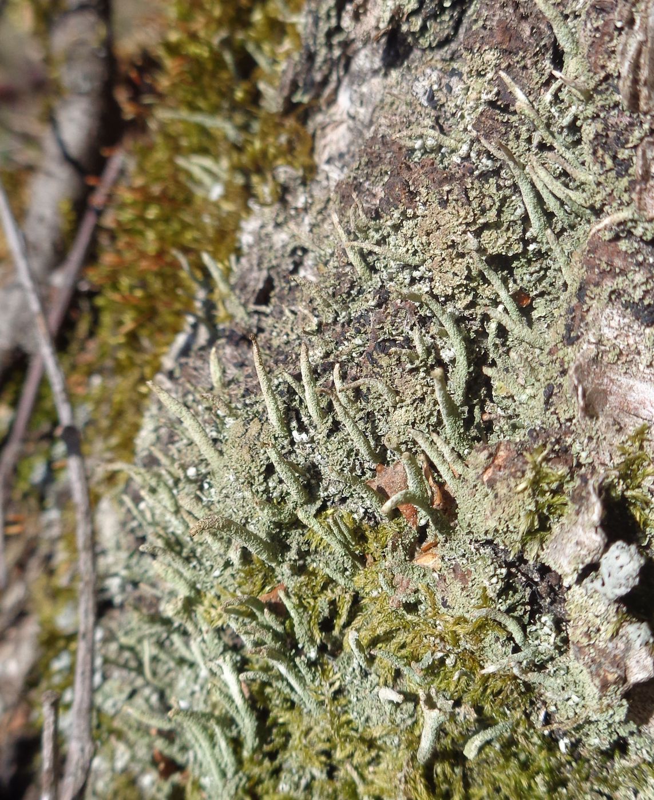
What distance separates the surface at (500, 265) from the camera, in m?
About 0.099 m.
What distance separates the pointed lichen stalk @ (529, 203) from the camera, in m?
About 0.095 m.
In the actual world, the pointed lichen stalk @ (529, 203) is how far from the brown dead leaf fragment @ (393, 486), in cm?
About 3.7 cm.
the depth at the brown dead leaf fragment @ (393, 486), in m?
About 0.102 m.
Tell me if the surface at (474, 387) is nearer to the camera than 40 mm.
No.
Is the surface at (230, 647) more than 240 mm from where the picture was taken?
No.
